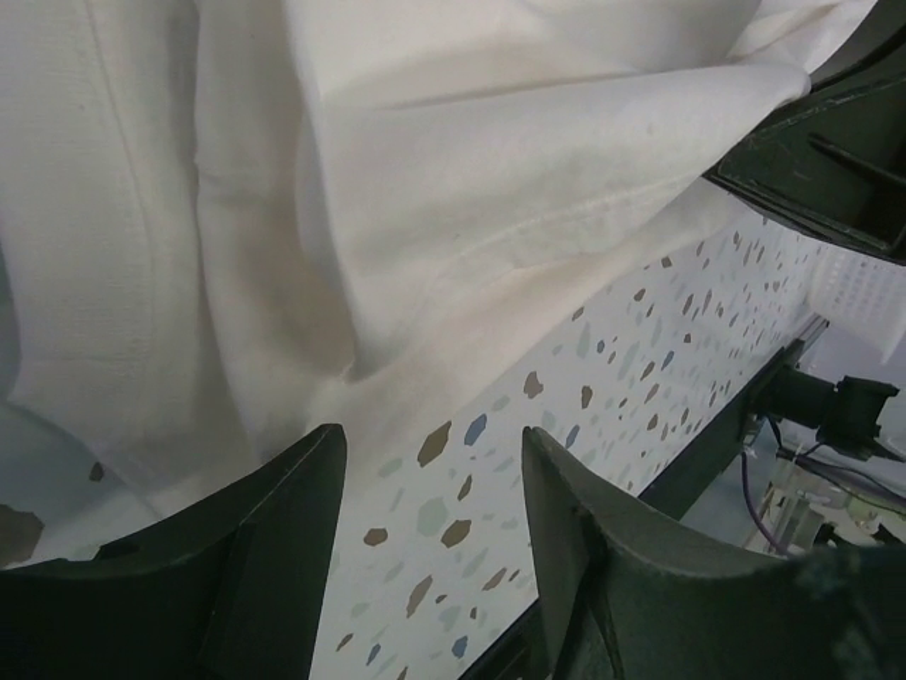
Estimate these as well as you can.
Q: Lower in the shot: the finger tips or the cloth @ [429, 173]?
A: In the shot, the finger tips appear lower than the cloth @ [429, 173].
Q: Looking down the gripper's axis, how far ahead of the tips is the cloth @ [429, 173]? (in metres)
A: About 0.033 meters along the axis.
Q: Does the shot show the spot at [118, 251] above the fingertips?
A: Yes.
